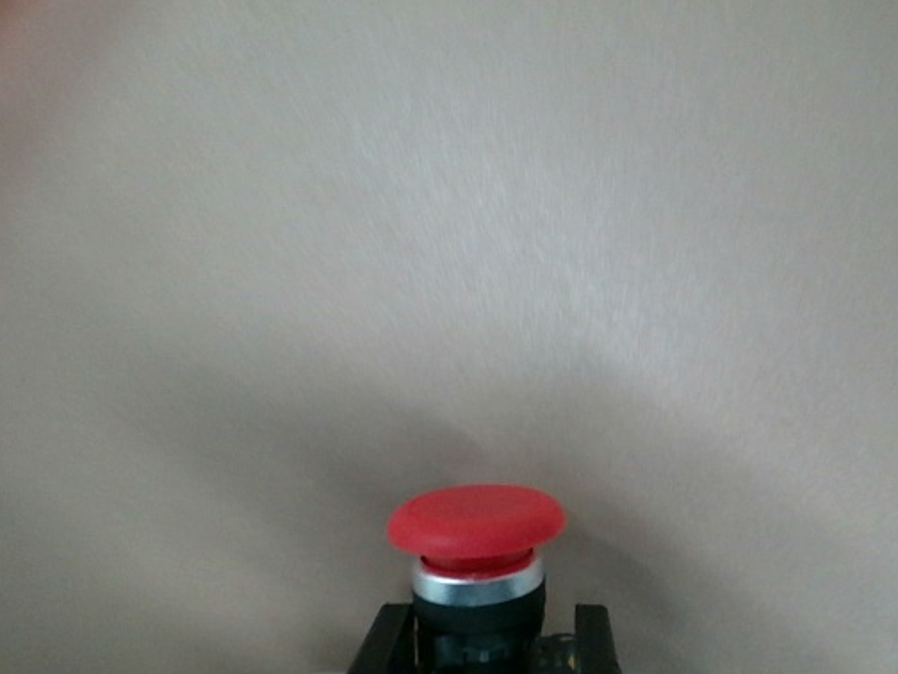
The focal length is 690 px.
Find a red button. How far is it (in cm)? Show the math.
Position in the image: (476, 530)
Opposite edges: (387, 528), (563, 528)
Size in the image = 563 - 387 = 176 px
Physical size ~ 3.6 cm
Depth = focal length * physical size / size in the image = 690 * 3.6 / 176 = 14.1 cm
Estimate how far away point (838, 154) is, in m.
0.179
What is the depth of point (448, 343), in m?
0.181
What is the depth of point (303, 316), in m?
0.181
